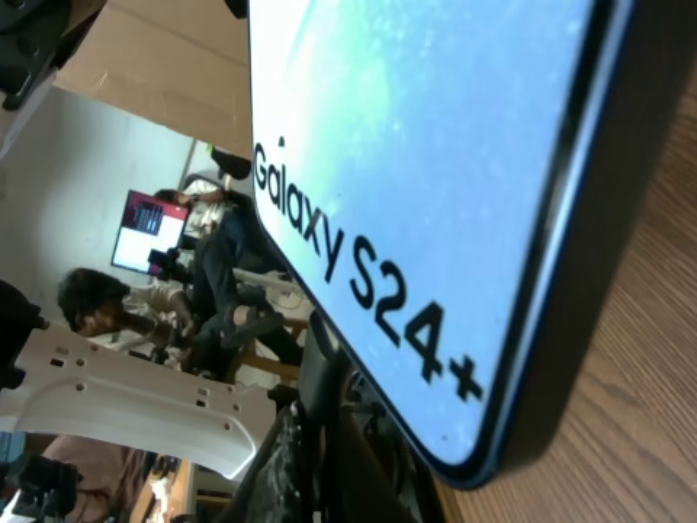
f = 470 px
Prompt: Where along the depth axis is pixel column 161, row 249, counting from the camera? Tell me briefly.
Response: 2.723 m or so.

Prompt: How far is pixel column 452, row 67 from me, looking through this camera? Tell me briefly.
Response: Estimated at 0.039 m.

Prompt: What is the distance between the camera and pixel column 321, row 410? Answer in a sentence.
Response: It's about 0.084 m away.

